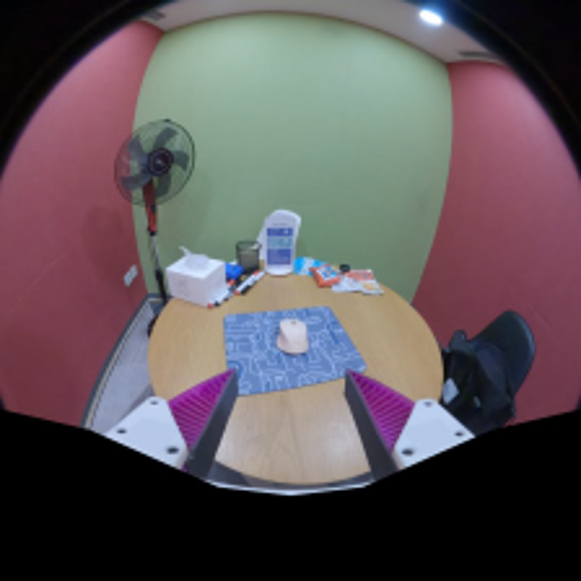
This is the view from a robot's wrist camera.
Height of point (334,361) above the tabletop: 0mm.
